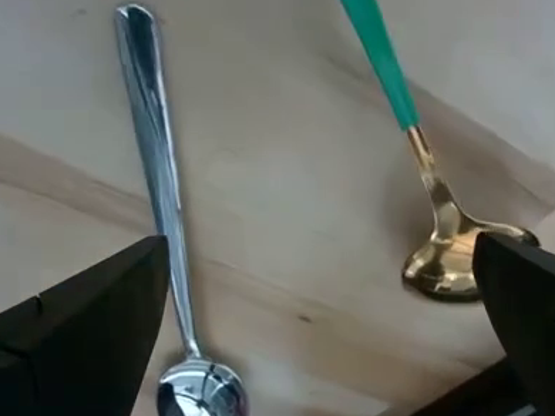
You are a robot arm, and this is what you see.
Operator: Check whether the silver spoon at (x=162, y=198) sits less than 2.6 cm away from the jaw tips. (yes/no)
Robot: No.
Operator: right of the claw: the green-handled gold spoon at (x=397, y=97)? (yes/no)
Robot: Yes.
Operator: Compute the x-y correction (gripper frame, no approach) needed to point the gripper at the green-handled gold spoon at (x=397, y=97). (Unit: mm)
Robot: Right by 18 mm and up by 33 mm.
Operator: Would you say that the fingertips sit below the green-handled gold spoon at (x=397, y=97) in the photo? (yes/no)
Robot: Yes.
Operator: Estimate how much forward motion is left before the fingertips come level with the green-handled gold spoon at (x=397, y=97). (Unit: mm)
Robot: 26 mm.
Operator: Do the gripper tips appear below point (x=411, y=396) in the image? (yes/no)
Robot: No.
